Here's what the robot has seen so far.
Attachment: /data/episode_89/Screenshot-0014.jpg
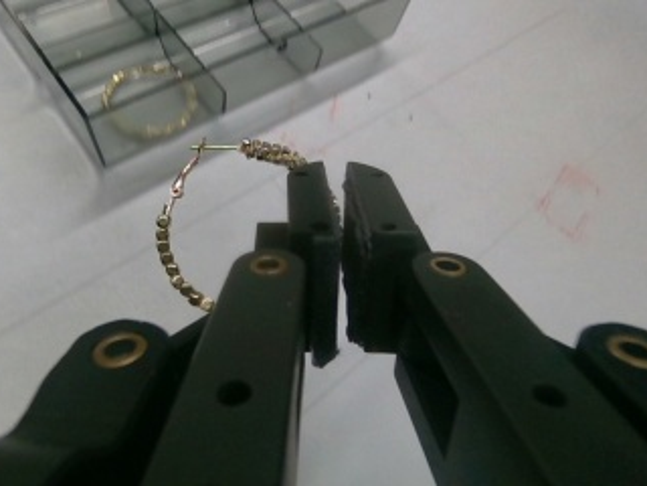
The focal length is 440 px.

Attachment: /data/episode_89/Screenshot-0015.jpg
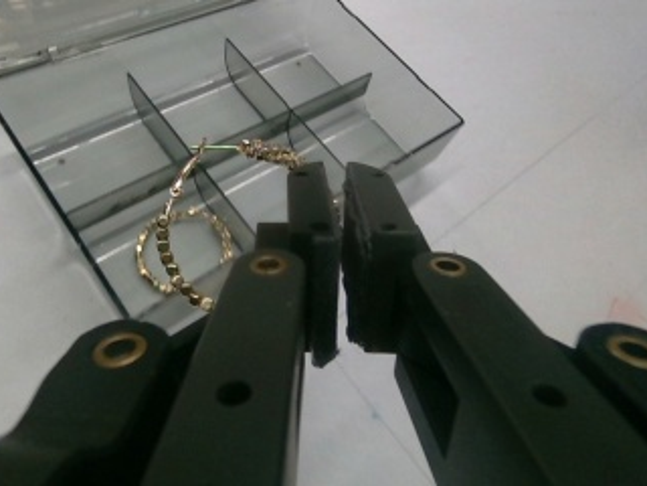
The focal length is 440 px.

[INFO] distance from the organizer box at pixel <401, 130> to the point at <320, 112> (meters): 0.050
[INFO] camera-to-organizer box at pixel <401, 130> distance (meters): 0.261
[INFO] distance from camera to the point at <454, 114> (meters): 0.235
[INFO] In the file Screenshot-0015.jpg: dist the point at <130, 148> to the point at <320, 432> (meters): 0.164
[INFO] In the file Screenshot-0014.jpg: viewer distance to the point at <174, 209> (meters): 0.194
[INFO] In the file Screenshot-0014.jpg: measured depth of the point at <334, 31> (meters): 0.214
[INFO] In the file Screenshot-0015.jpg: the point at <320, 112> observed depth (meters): 0.248
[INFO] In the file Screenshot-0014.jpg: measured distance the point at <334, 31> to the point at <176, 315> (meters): 0.152
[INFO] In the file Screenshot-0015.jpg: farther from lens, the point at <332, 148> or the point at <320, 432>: point at <332, 148>
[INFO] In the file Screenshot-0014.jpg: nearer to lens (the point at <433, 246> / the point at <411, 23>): point at <433, 246>
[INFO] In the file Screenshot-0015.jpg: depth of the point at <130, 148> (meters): 0.219
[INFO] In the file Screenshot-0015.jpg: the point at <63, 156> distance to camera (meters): 0.208
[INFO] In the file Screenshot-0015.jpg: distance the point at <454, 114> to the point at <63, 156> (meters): 0.199
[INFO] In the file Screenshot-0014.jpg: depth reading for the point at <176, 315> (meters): 0.175
